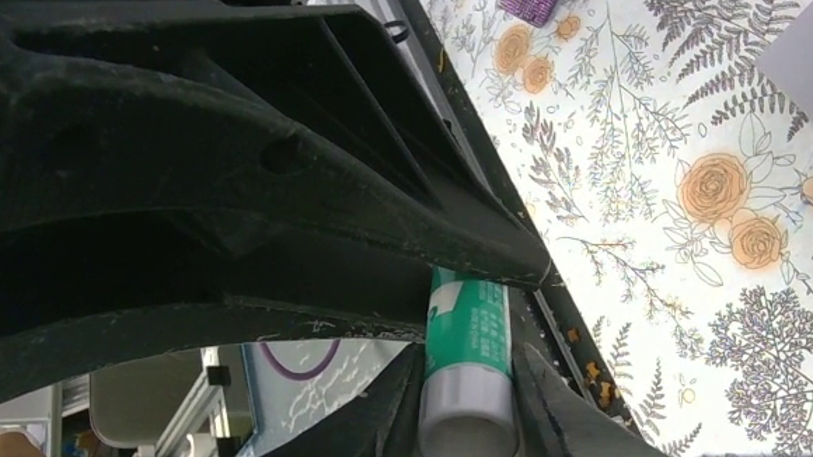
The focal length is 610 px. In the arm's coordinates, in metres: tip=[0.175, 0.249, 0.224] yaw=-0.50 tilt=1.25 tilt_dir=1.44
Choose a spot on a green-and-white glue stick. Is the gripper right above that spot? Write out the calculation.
Green-and-white glue stick: at (468, 439)
Where the gripper would land: (469, 353)
Error right in the image ≈ 0.022 m
Error up in the image ≈ -0.019 m
Image right, in the arm's axes = (cos(yaw), sin(yaw)) = (cos(-0.50), sin(-0.50)) = (0.878, -0.479)
Image up, in the arm's axes = (-sin(yaw), cos(yaw)) = (0.479, 0.878)
Move = error right × image right + error up × image up = 0.022 × (0.878, -0.479) + (-0.019) × (0.479, 0.878) = (0.010, -0.027) m
Target = tip + move = (0.175, 0.249) + (0.010, -0.027) = (0.185, 0.222) m
Distance to move = √(0.010² + (-0.027)²) = 0.029 m
Lined up (within 0.02 m)? 0.029 ≥ 0.02, so no
